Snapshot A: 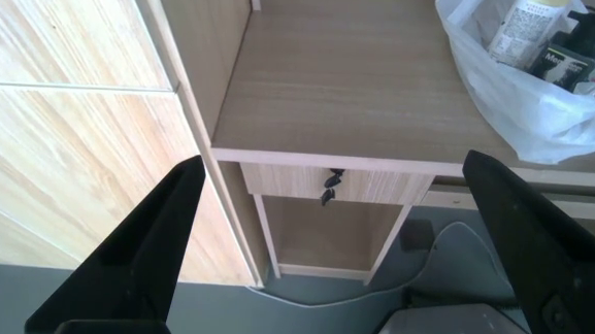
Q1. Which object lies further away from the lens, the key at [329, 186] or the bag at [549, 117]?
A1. the key

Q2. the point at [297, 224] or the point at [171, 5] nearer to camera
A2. the point at [171, 5]

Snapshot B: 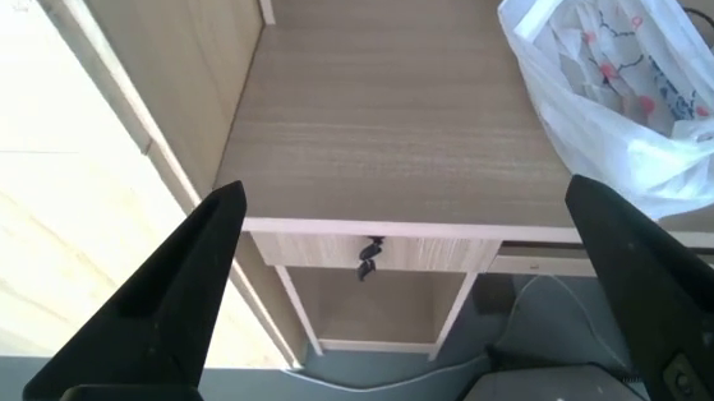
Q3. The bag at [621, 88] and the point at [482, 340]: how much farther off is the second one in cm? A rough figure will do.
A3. 54 centimetres

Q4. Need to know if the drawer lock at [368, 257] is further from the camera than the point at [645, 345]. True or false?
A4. true

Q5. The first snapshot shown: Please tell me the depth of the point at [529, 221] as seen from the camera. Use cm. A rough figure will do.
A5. 9 centimetres

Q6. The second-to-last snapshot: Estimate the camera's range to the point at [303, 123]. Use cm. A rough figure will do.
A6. 49 centimetres

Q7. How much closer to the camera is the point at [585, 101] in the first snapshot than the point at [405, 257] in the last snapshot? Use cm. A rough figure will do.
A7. 16 centimetres

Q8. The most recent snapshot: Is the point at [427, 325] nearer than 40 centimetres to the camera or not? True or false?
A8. false

